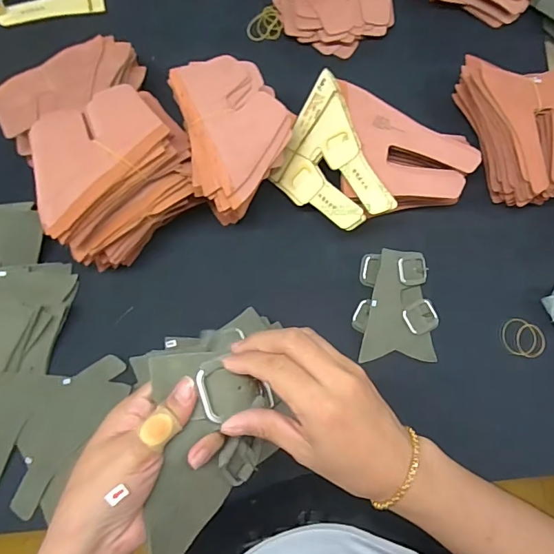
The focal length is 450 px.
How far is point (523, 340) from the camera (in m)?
0.65
